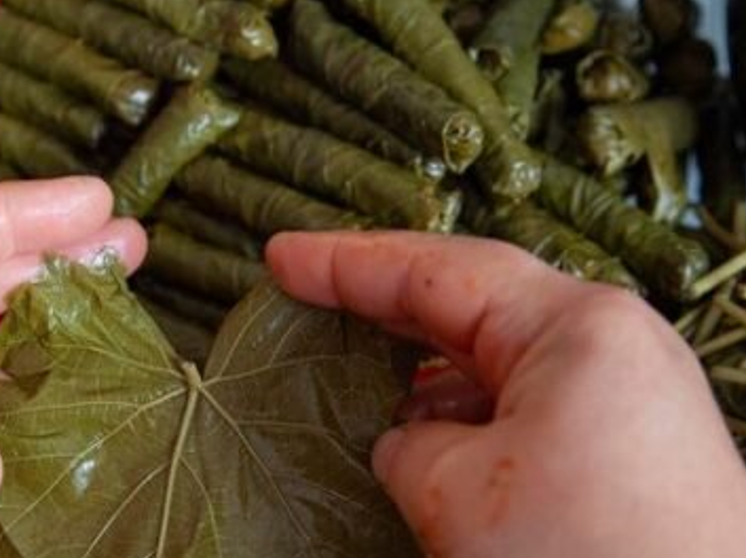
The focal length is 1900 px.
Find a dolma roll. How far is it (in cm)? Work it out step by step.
Location: (339, 172)
Edge pixels: (229, 132), (455, 218)
Size in the image = sqrt((455 - 229)^2 + (218 - 132)^2) = 242 px
Real size: about 6.9 cm
Depth = focal length * real size / size in the image = 1900 * 6.9 / 242 = 54.2 cm
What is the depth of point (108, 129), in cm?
58.0
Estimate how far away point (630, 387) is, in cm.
34.6
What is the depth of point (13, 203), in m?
0.43
